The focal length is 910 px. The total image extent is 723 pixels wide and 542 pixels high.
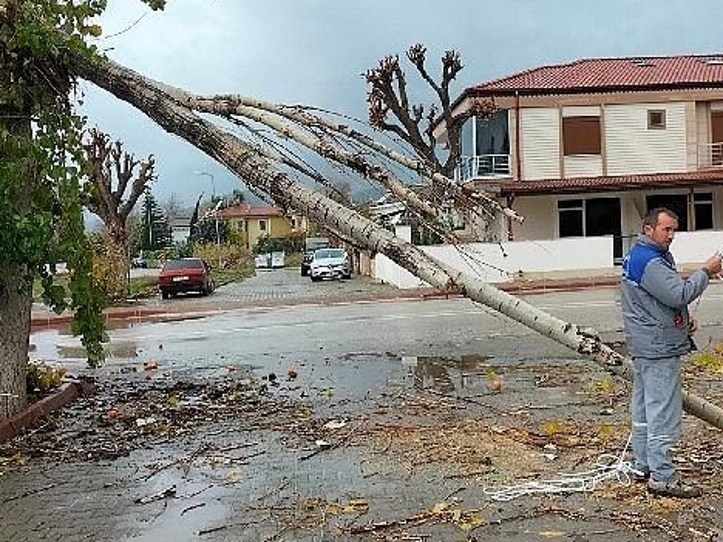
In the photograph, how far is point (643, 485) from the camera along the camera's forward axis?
575 cm

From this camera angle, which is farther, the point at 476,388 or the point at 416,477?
the point at 476,388

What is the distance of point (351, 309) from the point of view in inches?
898

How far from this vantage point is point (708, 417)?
20.3 ft

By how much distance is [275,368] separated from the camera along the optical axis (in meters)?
12.7

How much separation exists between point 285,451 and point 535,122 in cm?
2862

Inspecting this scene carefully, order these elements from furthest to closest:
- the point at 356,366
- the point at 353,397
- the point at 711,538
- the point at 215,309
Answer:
the point at 215,309 > the point at 356,366 > the point at 353,397 > the point at 711,538

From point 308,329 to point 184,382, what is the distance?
649 centimetres

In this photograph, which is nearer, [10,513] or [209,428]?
[10,513]

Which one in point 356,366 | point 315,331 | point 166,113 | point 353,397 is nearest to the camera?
point 166,113

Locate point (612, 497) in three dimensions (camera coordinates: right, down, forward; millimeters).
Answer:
(1534, 1388, 5556)

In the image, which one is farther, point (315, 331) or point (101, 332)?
point (315, 331)

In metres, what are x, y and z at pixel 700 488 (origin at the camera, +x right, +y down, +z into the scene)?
(2.10, 1.35, 5.63)

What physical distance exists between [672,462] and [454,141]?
22.8 m

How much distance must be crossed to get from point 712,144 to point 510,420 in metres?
29.9

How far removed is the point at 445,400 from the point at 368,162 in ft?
9.85

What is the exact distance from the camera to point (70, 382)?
1077 centimetres

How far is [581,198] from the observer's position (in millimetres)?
35473

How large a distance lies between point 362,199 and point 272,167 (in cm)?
96

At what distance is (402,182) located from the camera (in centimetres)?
746

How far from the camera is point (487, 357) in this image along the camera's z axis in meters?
12.7

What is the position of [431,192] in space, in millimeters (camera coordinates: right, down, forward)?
(594, -666, 7717)

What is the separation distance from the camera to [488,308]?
6855 millimetres
